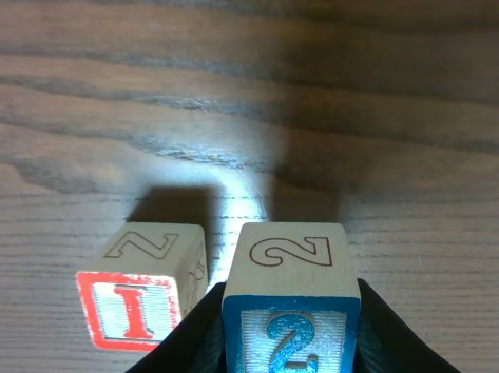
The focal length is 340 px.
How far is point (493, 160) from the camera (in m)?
0.111
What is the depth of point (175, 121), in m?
0.111
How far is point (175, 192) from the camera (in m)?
0.120
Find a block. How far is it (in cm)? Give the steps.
Location: (291, 298)
Edges: (224, 298), (360, 298)
Size in the image = 360 - 224 = 136 px
Actual size ≈ 2.9 cm
Distance from the camera = focal length × actual size / size in the image = 340 × 2.9 / 136 = 7.2 cm
